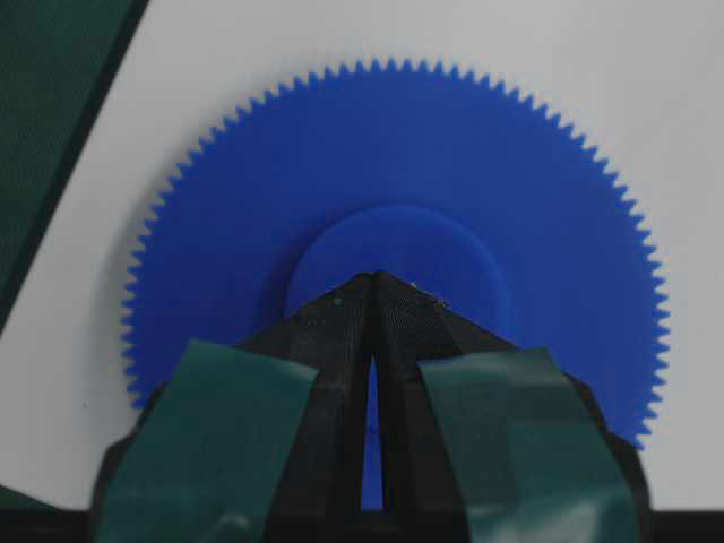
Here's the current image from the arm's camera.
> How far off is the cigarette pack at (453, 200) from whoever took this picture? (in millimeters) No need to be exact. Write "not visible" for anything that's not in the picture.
not visible
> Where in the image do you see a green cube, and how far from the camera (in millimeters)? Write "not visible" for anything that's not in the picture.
not visible
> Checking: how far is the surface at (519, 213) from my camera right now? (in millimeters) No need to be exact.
approximately 183 mm
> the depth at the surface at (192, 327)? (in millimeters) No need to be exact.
approximately 180 mm
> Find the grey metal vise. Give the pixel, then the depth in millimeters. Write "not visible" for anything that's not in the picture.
not visible
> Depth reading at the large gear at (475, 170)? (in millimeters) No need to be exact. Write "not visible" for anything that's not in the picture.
approximately 185 mm
